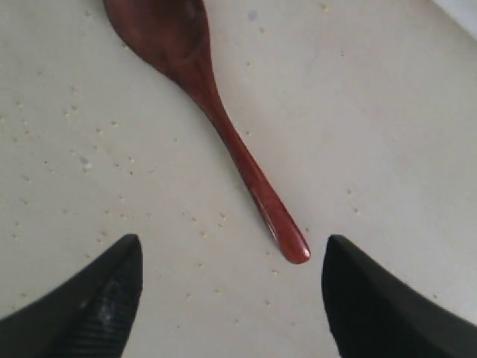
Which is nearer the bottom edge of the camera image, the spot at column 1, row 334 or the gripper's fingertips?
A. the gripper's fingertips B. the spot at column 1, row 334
B
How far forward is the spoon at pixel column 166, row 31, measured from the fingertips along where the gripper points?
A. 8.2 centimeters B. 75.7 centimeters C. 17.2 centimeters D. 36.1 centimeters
A
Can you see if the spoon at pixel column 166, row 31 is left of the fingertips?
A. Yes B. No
A
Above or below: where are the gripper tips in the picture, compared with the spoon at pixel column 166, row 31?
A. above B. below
B
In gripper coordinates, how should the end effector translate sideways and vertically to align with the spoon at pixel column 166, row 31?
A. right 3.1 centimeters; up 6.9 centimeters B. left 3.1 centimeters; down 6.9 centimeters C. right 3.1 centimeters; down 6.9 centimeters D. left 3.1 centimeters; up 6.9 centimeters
D
